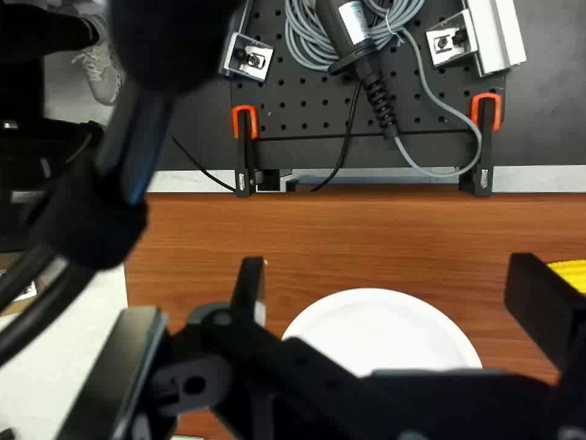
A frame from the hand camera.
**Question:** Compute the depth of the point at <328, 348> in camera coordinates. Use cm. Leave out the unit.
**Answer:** 51.2

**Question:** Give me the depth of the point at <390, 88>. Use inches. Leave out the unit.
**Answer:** 20.0

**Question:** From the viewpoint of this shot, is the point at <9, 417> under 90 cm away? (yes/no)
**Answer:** No.

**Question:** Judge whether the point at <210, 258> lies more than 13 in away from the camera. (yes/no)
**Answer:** Yes.

